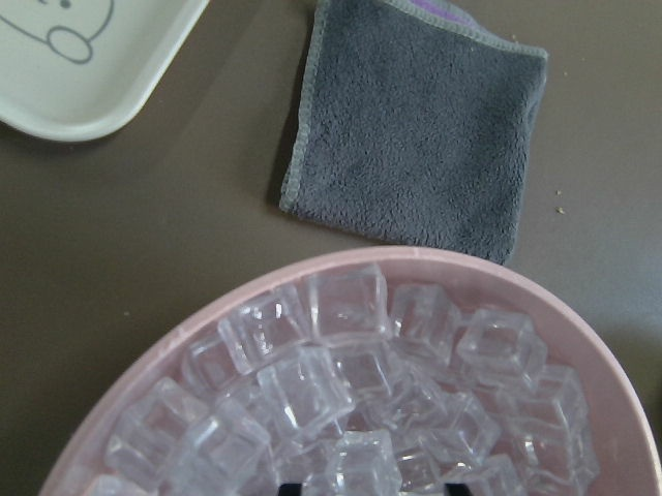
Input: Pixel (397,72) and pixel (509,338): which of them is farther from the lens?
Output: pixel (397,72)
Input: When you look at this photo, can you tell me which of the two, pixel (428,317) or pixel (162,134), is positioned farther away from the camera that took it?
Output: pixel (162,134)
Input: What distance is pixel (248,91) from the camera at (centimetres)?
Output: 22.6
